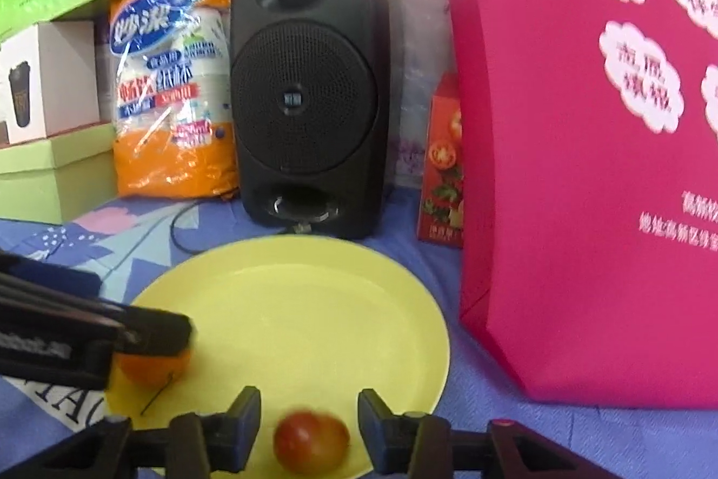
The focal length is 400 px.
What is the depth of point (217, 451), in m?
0.09
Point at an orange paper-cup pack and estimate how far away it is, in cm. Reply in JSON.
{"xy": [174, 130], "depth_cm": 34.8}
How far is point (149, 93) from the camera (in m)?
0.34
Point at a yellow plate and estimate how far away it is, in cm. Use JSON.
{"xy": [313, 321], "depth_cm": 23.4}
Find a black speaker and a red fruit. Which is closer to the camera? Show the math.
Black speaker: pixel (313, 18), depth ~ 22.7 cm
Red fruit: pixel (310, 443), depth ~ 14.8 cm
Depths: 14.8 < 22.7
Closer to the camera: red fruit
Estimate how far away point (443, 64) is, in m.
0.32
